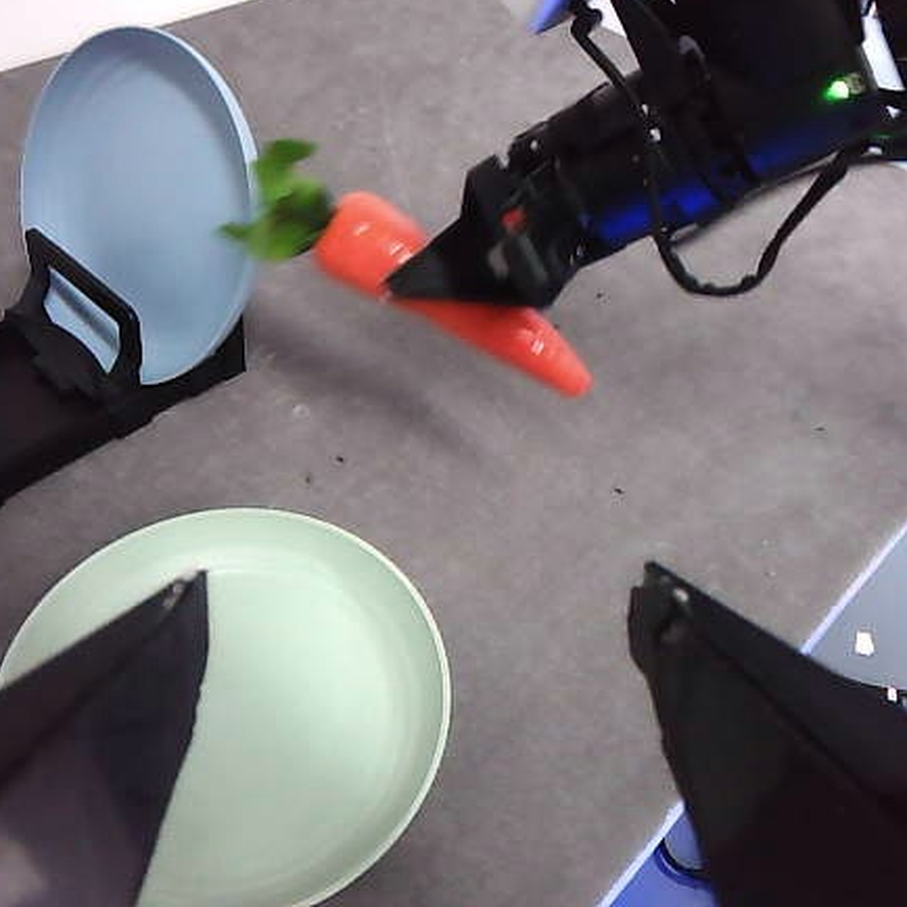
Along the tool axis, the green plate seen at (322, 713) sits beyond the tool tip by 9.8 inches.
In the wrist camera view, aligning the jaws with the green plate takes a move of 1.9 inches left and 8.6 inches down.
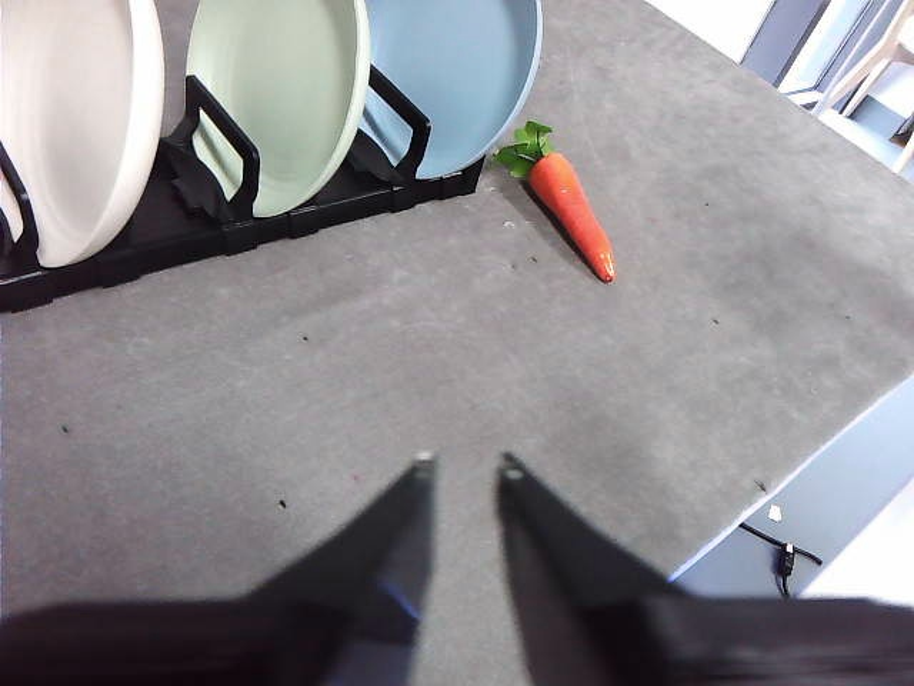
Along the tool axis, the rack seen at (186, 222) sits beyond the tool tip by 13.8 inches.
In the wrist camera view, aligning the jaws with the plate seen at (283, 63) takes a move of 5.2 inches left and 3.8 inches up.
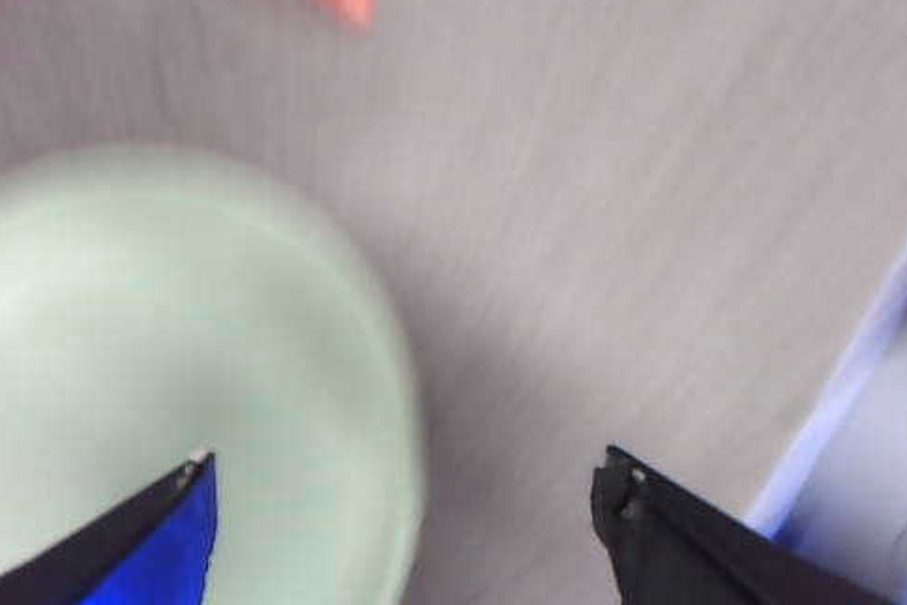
Along the tool axis, the green plate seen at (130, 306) sits beyond the tool tip by 6.4 inches.
